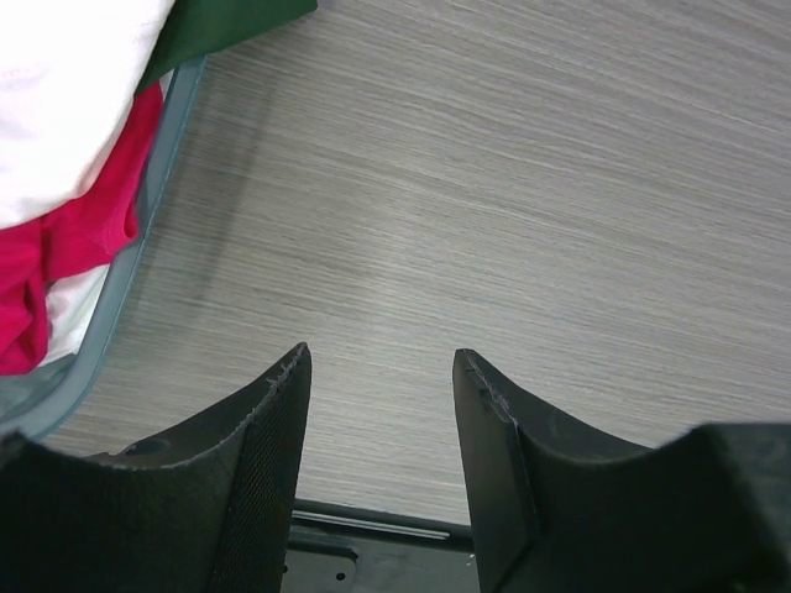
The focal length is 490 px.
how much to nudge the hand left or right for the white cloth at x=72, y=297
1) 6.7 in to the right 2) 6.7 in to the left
2
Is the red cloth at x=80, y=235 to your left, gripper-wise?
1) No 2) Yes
2
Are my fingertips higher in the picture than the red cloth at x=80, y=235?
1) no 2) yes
1
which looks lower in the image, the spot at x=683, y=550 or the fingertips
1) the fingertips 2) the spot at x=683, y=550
2
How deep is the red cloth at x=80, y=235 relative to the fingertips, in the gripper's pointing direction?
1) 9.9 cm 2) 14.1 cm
1
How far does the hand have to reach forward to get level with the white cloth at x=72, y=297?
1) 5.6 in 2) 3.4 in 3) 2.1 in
2
